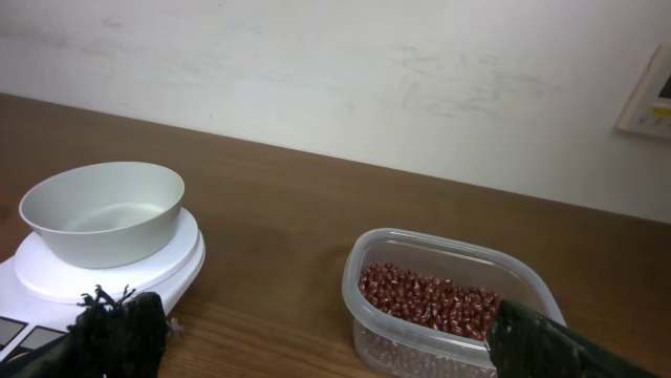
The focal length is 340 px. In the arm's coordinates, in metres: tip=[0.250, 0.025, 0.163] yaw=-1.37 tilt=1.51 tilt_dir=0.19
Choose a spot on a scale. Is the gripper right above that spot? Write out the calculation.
Scale: at (45, 284)
Going straight down, the gripper lands: below the picture
Error right in the picture ~ -0.209 m
Error up in the picture ~ 0.129 m
Picture right, in the arm's axes = (cos(yaw), sin(yaw)) = (cos(-1.37), sin(-1.37)) = (0.199, -0.980)
Picture up, in the arm's axes = (-sin(yaw), cos(yaw)) = (0.980, 0.199)
Move = error right * picture right + error up * picture up = -0.209 * (0.199, -0.980) + 0.129 * (0.980, 0.199) = (0.085, 0.230) m
New position = tip + move = (0.250, 0.025) + (0.085, 0.230) = (0.335, 0.255) m
Distance to move = sqrt(0.085**2 + 0.230**2) = 0.245 m
Lined up (within 0.02 m)? 0.245 >= 0.02, so no
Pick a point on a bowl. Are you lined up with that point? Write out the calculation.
Bowl: at (101, 210)
Going straight down, the gripper lands: below the picture
Error right in the picture ~ -0.217 m
Error up in the picture ~ 0.217 m
Picture right, in the arm's axes = (cos(yaw), sin(yaw)) = (cos(-1.37), sin(-1.37)) = (0.199, -0.980)
Picture up, in the arm's axes = (-sin(yaw), cos(yaw)) = (0.980, 0.199)
Move = error right * picture right + error up * picture up = -0.217 * (0.199, -0.980) + 0.217 * (0.980, 0.199) = (0.169, 0.256) m
New position = tip + move = (0.250, 0.025) + (0.169, 0.256) = (0.419, 0.281) m
Distance to move = sqrt(0.169**2 + 0.256**2) = 0.307 m
Lined up (within 0.02 m)? 0.307 >= 0.02, so no
